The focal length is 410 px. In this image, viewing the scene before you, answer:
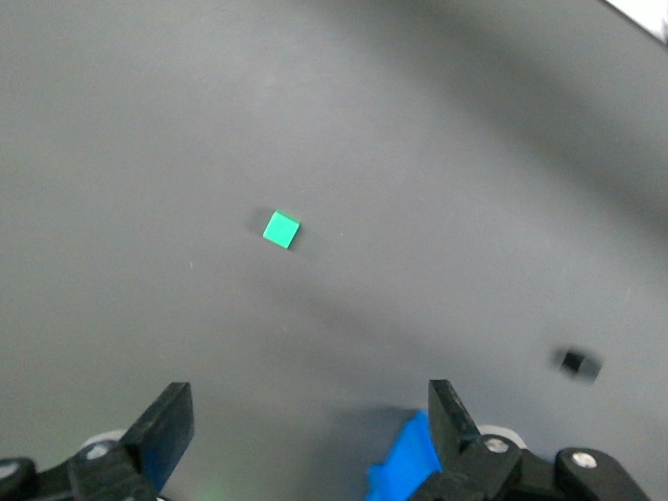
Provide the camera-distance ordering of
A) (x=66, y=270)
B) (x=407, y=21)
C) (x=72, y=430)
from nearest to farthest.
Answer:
(x=407, y=21) → (x=66, y=270) → (x=72, y=430)

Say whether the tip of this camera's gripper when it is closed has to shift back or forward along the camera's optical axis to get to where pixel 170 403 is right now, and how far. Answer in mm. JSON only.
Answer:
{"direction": "back", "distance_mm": 31}

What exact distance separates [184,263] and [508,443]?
0.528m

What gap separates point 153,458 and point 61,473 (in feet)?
0.076

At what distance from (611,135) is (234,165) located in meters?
0.523

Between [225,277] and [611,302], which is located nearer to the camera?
[225,277]

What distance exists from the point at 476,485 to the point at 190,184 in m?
0.529

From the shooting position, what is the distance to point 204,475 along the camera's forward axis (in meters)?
0.635

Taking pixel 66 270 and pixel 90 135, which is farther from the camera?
pixel 66 270

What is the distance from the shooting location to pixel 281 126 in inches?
21.01

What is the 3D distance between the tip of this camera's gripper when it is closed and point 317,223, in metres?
0.414

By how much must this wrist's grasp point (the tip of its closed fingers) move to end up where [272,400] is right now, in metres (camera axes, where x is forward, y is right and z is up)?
(0.451, -0.088, -0.159)

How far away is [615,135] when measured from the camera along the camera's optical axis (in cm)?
56.1

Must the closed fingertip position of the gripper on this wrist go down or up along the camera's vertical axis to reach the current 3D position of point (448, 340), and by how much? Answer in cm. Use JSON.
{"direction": "down", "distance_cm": 6.8}

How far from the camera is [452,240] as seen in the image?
0.580m

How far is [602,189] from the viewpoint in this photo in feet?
1.891

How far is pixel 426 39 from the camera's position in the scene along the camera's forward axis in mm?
520

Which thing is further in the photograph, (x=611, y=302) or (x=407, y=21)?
(x=611, y=302)

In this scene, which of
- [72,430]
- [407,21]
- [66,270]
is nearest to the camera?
[407,21]

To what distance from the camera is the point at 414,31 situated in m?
0.517

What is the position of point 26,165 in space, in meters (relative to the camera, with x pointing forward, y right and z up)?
(0.524, -0.406, 0.117)

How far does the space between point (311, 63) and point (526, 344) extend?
515 mm

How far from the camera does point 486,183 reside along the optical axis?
56.5 centimetres

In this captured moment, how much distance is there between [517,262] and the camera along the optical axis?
1.944 ft

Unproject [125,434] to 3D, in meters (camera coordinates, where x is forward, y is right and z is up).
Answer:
(0.117, -0.062, -0.053)

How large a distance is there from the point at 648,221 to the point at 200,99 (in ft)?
2.154

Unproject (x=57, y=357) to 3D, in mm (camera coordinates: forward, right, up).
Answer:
(581, -405, -148)
